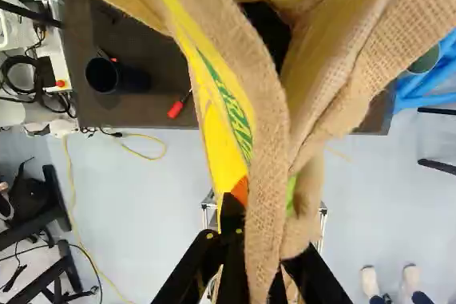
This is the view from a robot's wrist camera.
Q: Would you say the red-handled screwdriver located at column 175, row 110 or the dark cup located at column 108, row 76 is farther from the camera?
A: The red-handled screwdriver
